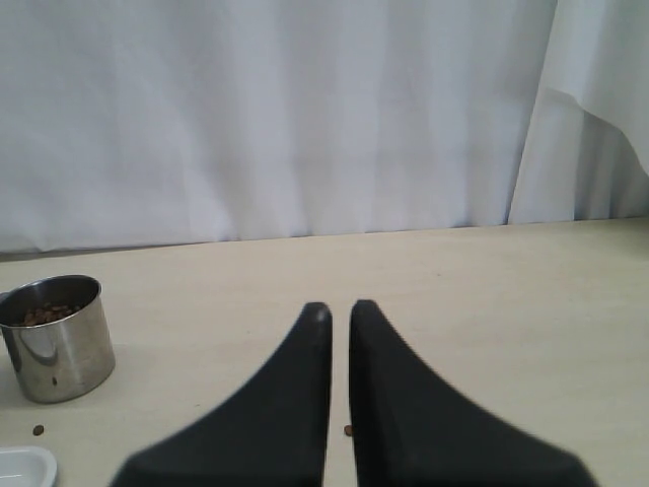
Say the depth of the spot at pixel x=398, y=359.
From where the picture was taken, the spot at pixel x=398, y=359 is about 87 mm away.
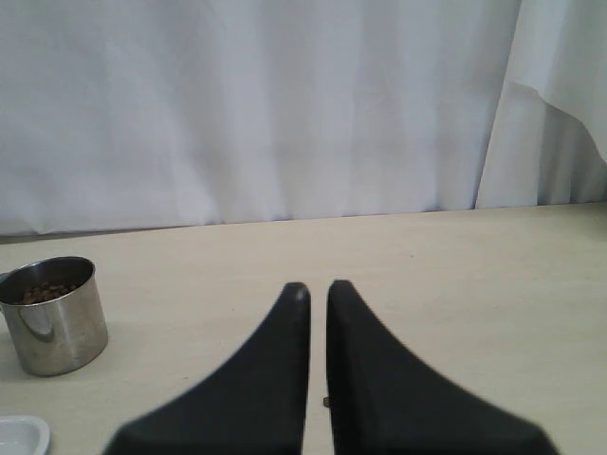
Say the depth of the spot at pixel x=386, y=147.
From where the picture was taken, the spot at pixel x=386, y=147 is about 670 mm away.
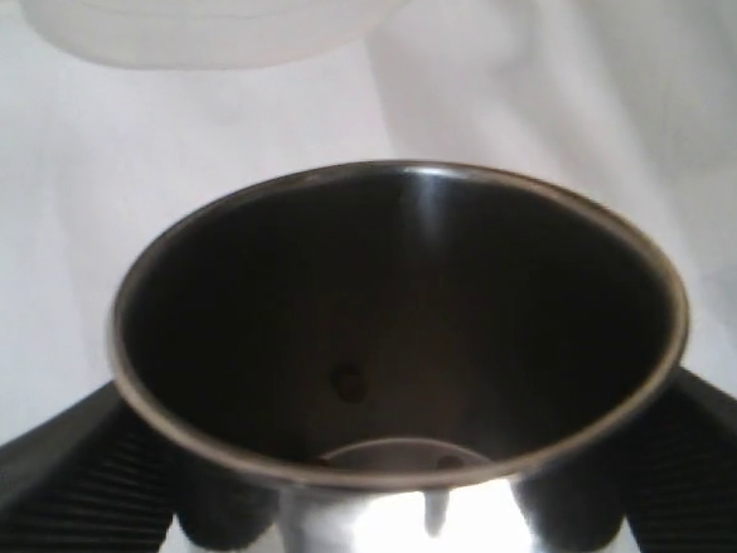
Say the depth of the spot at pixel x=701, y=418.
From where the picture was taken, the spot at pixel x=701, y=418 is about 87 mm away.
